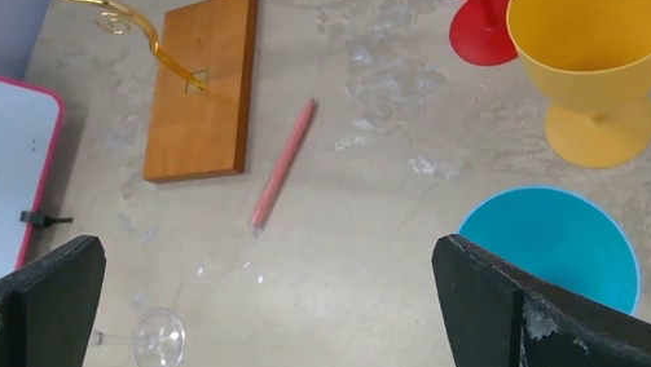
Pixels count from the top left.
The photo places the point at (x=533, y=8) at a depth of 33.5 cm.
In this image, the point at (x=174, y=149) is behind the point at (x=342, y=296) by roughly 10.3 cm.
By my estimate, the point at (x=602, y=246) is 29.9 cm from the camera.
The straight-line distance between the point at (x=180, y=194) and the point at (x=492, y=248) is 36.8 cm.
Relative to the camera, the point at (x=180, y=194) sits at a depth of 59.6 cm.
